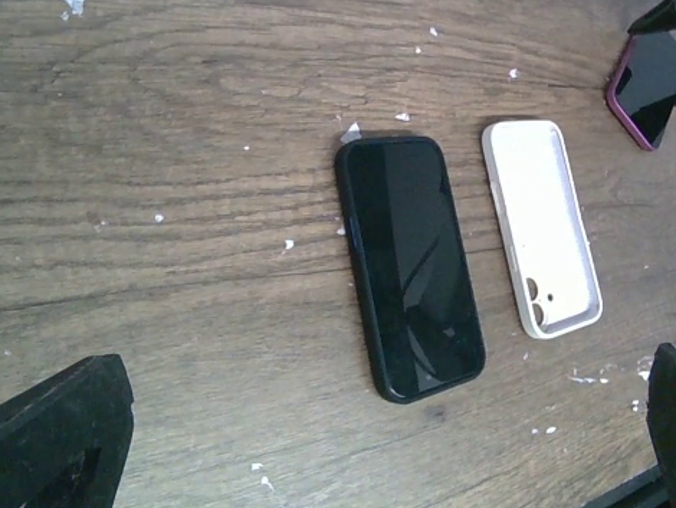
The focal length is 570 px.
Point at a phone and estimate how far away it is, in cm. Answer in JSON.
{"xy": [409, 261], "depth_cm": 33.2}
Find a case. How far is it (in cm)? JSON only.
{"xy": [541, 226], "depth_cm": 40.9}
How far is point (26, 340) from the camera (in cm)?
23.4
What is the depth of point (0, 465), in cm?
6.5
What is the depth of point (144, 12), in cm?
29.3
